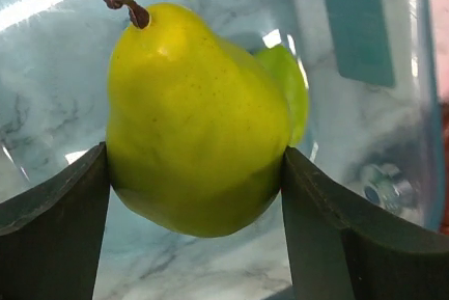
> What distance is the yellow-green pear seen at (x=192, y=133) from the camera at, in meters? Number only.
0.117
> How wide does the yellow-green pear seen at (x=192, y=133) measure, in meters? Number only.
0.059
